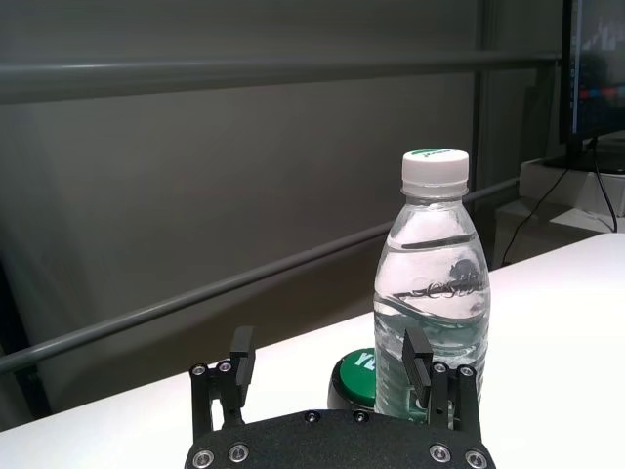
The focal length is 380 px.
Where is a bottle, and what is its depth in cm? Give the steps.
Location: (431, 282)
Edges: (374, 285), (489, 285)
Span in pixels = 489 - 374 = 115 px
True span: about 5.9 cm
Distance = focal length * true span / span in pixels = 380 * 5.9 / 115 = 19.5 cm
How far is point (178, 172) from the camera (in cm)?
75.4
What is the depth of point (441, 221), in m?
0.188
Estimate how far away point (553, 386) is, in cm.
34.0
